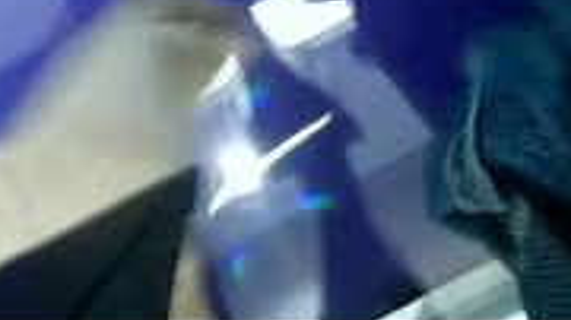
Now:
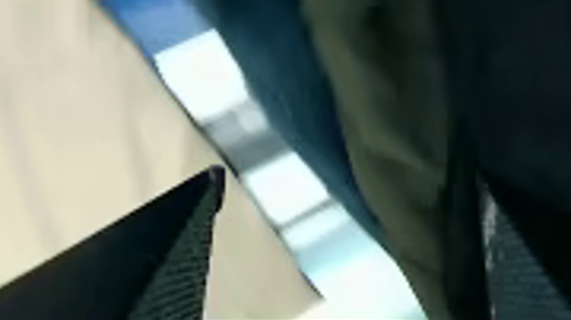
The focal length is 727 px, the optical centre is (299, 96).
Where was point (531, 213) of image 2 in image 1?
on the gripper
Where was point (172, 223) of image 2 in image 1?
on the gripper
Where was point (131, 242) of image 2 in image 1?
on the gripper
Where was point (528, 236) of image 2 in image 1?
on the gripper
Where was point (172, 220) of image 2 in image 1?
on the gripper
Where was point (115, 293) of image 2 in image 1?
on the gripper
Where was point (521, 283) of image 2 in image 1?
on the gripper
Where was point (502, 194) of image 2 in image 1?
on the gripper
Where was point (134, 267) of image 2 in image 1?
on the gripper
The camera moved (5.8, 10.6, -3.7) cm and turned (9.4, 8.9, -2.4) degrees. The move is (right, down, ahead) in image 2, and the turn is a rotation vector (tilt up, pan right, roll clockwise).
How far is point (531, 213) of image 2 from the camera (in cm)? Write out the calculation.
Same point in image 1: it moves with the camera, so can't triangulate
Depth ≈ 14.5 cm
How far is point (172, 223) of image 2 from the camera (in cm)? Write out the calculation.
Same point in image 1: it moves with the camera, so can't triangulate
Depth ≈ 14.0 cm
